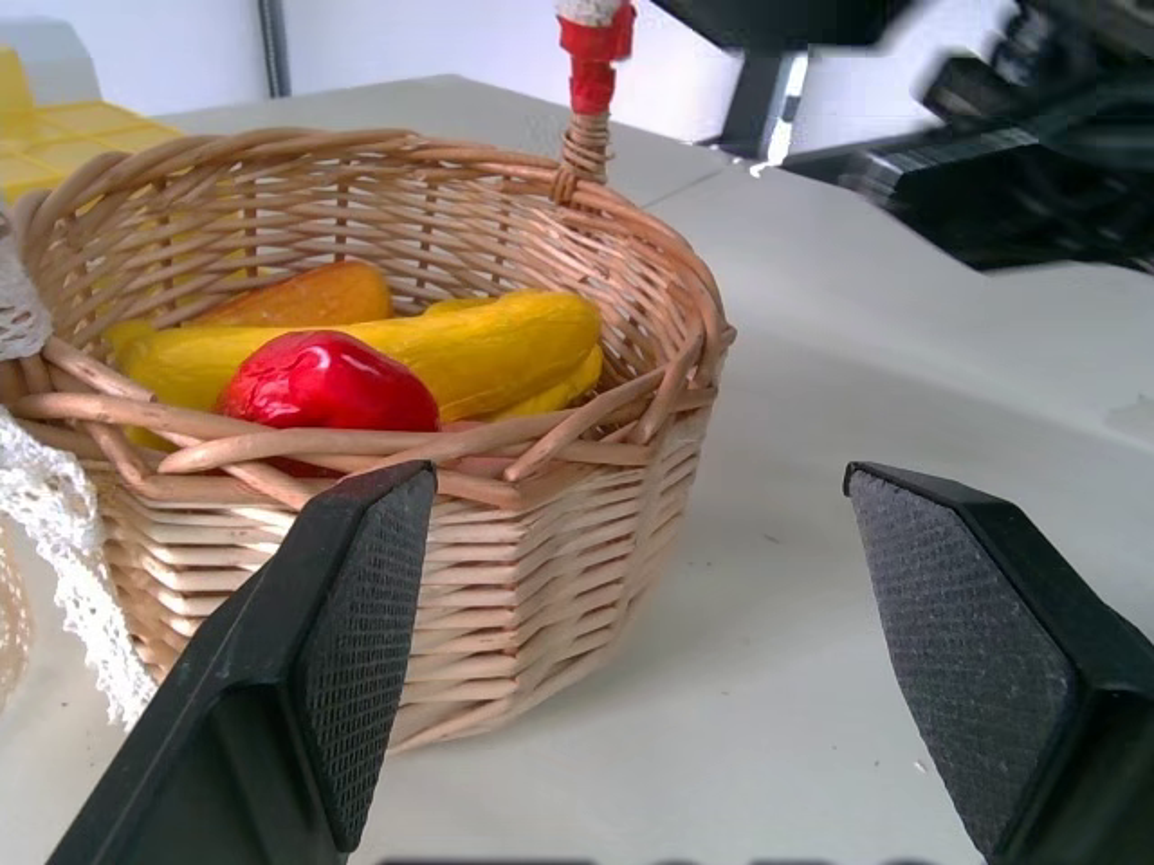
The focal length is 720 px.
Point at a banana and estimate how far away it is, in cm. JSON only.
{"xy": [460, 352], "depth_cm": 20.9}
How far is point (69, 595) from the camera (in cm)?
14.3
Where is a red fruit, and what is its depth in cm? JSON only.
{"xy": [334, 382], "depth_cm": 12.8}
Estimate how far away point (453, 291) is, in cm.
29.7
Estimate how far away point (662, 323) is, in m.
0.233
